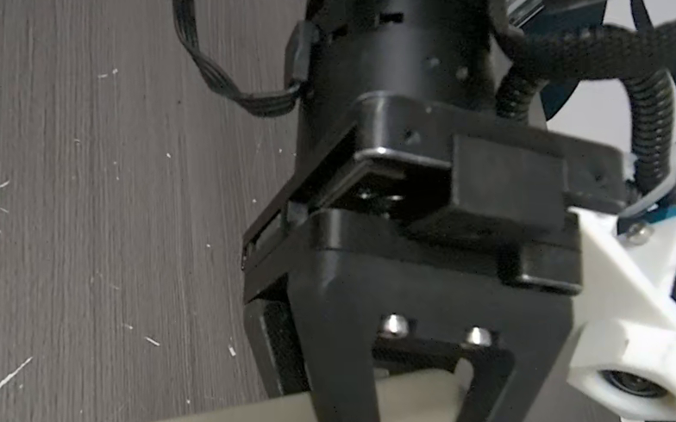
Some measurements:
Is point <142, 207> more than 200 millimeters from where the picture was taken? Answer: yes
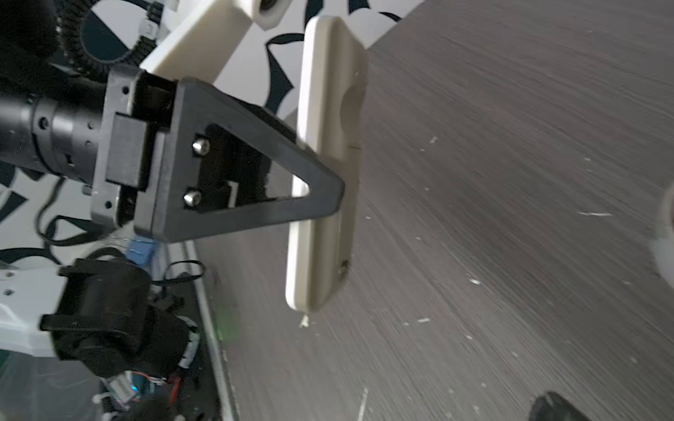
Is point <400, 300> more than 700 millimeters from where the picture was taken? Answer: no
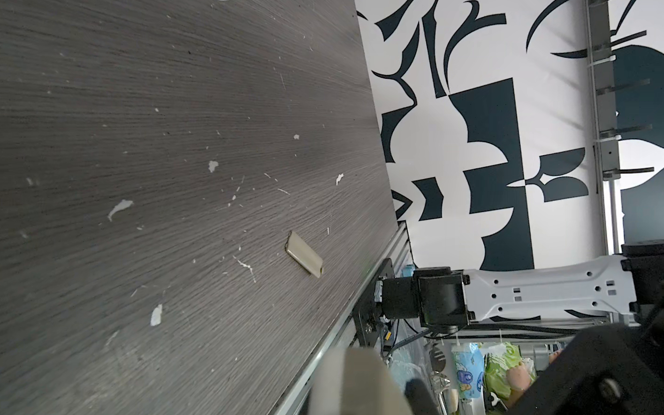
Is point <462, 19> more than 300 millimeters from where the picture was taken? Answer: yes
